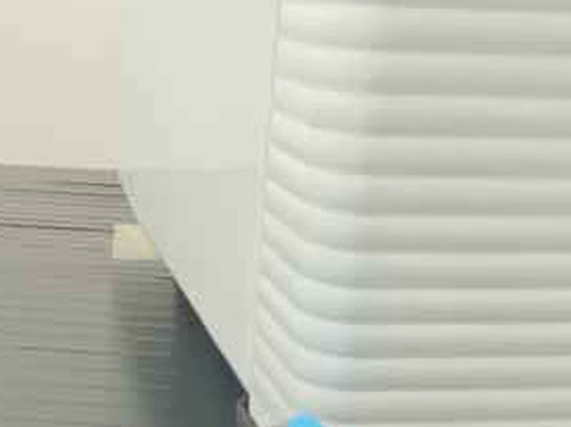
**Question:** In three-dimensional space, how far apart are the point at (30, 84) and the point at (524, 250) in centimetres? Just the number.
**Answer:** 89.0

**Question:** In three-dimensional space, how far apart are the point at (447, 259) and the point at (365, 169) in centimetres? Just the number.
**Answer:** 2.5

**Question:** In three-dimensional space, how far apart are the point at (326, 59) and the point at (388, 171) in centimetres? Just the number.
**Answer:** 2.3

